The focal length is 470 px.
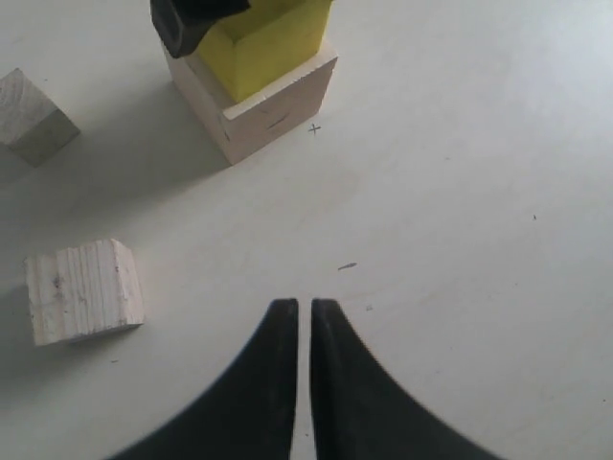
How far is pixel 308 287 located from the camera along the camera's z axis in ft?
1.076

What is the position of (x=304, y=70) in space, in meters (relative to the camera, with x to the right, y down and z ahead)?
(0.000, -0.081, 0.275)

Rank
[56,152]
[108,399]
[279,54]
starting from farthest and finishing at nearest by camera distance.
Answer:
[56,152], [108,399], [279,54]

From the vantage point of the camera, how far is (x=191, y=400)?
0.992 ft

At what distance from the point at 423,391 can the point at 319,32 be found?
24.0 centimetres

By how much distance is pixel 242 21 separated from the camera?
209mm

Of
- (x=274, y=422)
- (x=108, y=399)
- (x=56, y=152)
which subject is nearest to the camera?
(x=274, y=422)

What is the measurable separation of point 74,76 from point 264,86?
16.2 centimetres

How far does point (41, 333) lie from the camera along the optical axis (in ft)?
0.835

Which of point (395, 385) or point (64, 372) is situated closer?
point (395, 385)

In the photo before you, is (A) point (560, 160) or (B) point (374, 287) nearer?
(B) point (374, 287)

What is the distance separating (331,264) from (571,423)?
198mm

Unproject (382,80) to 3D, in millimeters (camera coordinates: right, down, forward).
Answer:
(61, -101, 373)

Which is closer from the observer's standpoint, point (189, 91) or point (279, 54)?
point (279, 54)

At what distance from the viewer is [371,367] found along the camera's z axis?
3.34 inches

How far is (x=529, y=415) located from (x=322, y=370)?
300 millimetres

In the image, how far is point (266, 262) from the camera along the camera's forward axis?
1.077 ft

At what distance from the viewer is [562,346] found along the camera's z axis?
34.1cm

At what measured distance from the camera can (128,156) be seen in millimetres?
333

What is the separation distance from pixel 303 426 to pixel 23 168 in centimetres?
25.4

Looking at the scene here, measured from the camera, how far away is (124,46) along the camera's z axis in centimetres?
35.2

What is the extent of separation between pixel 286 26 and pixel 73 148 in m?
0.188

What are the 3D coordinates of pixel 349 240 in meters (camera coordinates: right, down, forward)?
(0.032, 0.023, 0.340)
